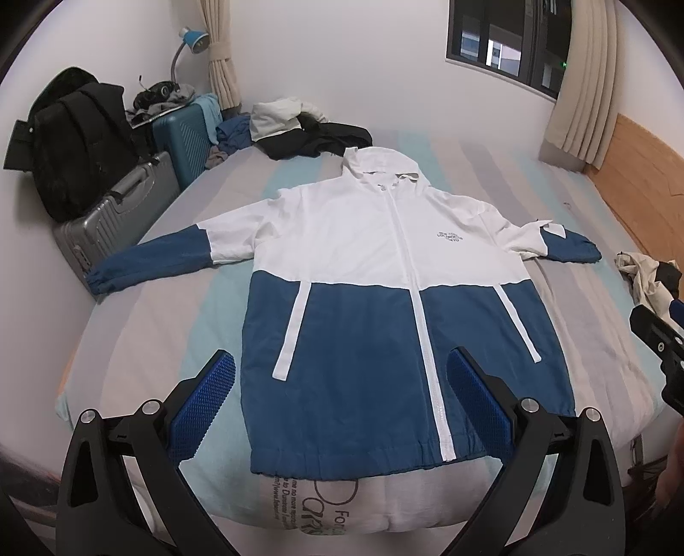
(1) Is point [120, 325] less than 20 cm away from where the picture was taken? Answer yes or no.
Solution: No
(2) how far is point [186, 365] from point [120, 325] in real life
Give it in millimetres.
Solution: I'd say 183 mm.
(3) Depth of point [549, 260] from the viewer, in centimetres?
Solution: It's 53.8 cm away.
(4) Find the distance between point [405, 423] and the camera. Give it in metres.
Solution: The camera is 0.287 m from point [405, 423].
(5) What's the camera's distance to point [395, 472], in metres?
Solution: It's roughly 0.250 m from the lens.
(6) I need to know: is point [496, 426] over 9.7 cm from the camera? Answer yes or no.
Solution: No
